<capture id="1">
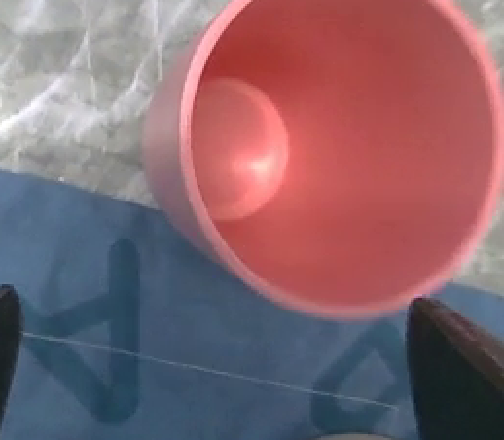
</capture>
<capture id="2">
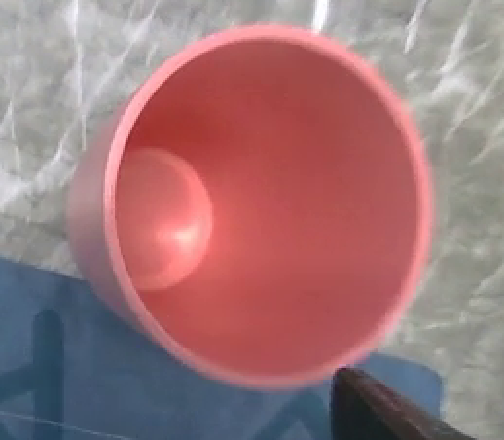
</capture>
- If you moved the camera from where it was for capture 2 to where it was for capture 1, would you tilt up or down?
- Down.
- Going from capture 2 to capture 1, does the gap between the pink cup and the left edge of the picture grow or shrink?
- Grow.
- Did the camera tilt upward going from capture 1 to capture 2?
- Yes.
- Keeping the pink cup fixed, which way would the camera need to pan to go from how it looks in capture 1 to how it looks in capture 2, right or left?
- Right.
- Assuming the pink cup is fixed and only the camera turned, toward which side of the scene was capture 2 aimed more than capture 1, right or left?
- Right.
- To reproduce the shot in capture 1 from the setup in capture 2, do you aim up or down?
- Down.
